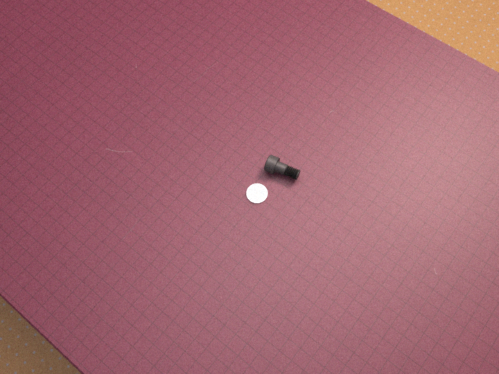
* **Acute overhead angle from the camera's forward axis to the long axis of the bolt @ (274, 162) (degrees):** 62°
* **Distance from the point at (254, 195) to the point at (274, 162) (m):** 0.040 metres
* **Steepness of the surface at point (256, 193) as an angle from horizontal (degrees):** 0°
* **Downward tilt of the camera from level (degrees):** 66°
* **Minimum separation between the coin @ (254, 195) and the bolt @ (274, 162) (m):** 0.014 metres
